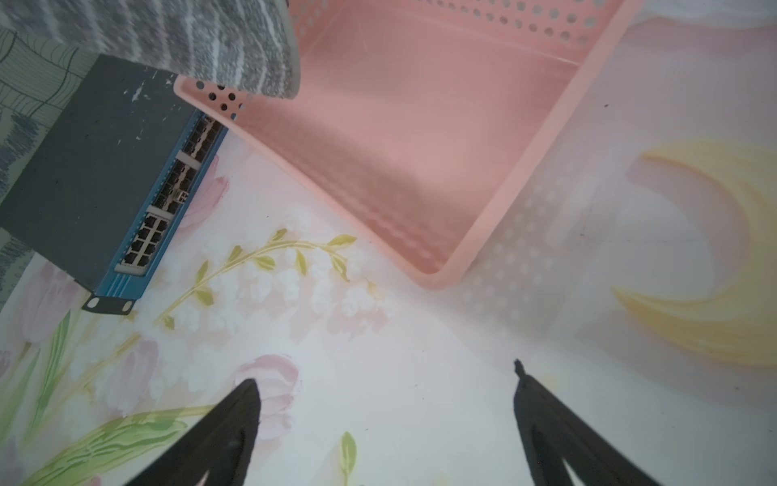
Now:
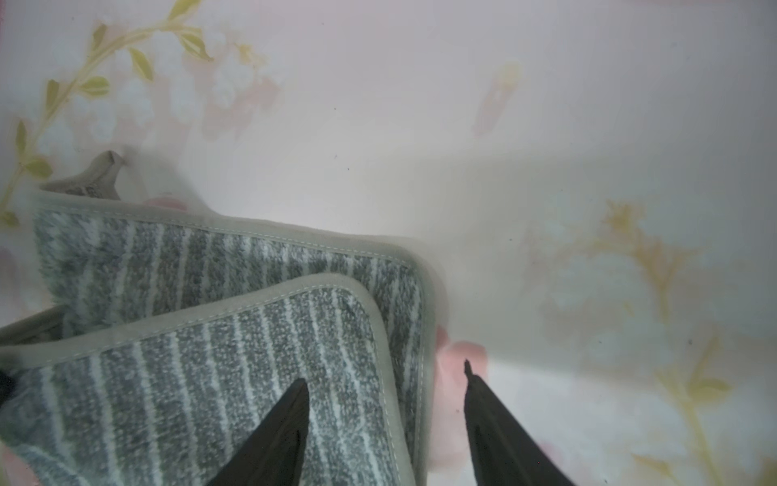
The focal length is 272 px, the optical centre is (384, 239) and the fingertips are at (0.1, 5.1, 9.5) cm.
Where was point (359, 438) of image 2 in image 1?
out of view
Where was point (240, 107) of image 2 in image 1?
[358, 320]
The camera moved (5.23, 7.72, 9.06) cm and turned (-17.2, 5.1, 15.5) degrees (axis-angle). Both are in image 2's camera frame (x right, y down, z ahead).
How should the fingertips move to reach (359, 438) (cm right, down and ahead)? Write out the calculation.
Match in image 1: out of view, so can't triangulate
Depth by eye ≈ 14.7 cm
Right of the camera ≈ -1.3 cm
Down from the camera ≈ 10.1 cm
Offset = (right, down, depth) − fingertips = (-1.3, 10.1, 14.7) − (0.1, 5.1, 9.5) = (-1.4, 5.0, 5.2) cm
Between the fingers? no
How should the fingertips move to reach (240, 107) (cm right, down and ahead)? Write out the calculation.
Match in image 1: (358, 320)
Lens distortion: small, but non-square pixels can throw off triangulation
Depth by eye ≈ 17.0 cm
Right of the camera ≈ -9.0 cm
Down from the camera ≈ -7.7 cm
Offset = (right, down, depth) − fingertips = (-9.0, -7.7, 17.0) − (0.1, 5.1, 9.5) = (-9.1, -12.8, 7.5) cm
Between the fingers? no
